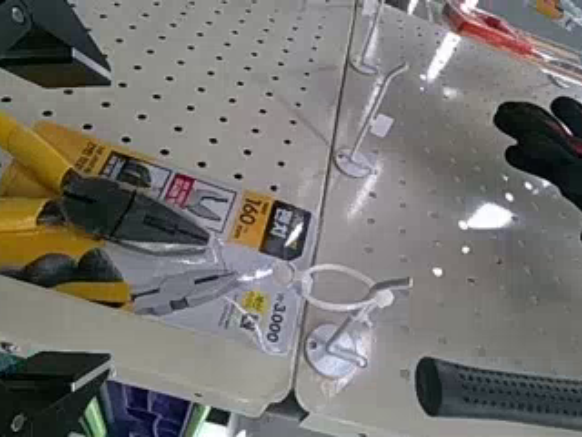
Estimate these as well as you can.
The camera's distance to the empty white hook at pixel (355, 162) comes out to 13.6 inches.
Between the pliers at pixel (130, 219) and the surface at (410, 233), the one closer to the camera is the pliers at pixel (130, 219).
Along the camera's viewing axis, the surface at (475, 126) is 17.6 inches out.
